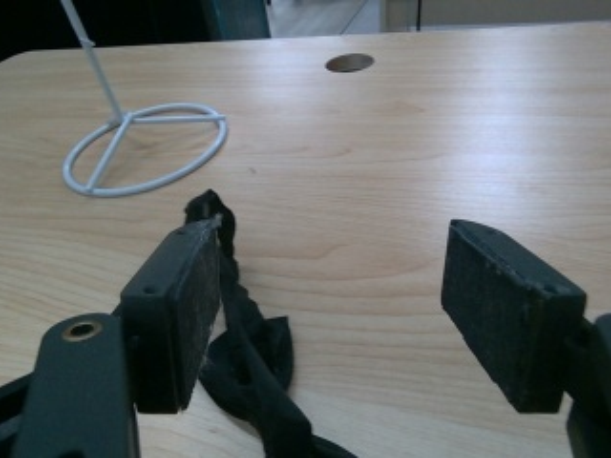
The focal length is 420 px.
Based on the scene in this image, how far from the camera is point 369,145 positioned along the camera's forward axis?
301 millimetres

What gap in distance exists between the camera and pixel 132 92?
17.51 inches

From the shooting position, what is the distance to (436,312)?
0.629ft

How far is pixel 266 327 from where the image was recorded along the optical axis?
0.180m

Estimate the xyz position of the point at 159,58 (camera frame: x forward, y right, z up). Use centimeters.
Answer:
(51.7, -18.4, 21.5)

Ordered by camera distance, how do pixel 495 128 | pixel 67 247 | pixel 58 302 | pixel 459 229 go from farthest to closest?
1. pixel 495 128
2. pixel 67 247
3. pixel 58 302
4. pixel 459 229

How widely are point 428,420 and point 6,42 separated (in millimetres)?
1484

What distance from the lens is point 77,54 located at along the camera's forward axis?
58.5 cm

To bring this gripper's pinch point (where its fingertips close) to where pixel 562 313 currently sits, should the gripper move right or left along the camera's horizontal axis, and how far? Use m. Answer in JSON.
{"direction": "right", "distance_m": 0.035}

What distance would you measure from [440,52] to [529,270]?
0.391 m

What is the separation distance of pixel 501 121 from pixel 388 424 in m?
0.238

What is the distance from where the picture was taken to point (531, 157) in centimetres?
26.7

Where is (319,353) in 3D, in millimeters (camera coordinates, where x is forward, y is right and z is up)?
(183, 6, -55)

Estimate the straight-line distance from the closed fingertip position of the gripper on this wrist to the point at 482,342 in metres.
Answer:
0.043

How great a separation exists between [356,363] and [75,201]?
0.784 feet

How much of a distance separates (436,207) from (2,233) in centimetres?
29.0

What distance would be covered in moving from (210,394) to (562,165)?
0.793 feet

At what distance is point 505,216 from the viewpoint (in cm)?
23.1

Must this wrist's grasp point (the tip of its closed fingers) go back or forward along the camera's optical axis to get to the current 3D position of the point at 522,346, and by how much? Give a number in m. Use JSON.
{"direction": "back", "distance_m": 0.040}

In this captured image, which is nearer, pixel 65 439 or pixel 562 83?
pixel 65 439

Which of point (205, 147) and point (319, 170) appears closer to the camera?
point (319, 170)

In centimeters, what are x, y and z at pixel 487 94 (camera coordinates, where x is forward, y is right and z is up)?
(33.5, 14.6, 10.8)

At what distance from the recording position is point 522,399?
0.074 meters

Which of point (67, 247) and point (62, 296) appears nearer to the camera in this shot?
point (62, 296)

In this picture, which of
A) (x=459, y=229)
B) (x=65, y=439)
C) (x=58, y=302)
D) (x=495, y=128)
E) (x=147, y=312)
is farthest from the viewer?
(x=495, y=128)

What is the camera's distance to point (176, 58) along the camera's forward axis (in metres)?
0.508

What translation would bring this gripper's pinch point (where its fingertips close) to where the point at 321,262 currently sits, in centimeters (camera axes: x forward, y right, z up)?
(11.1, 0.2, -1.1)
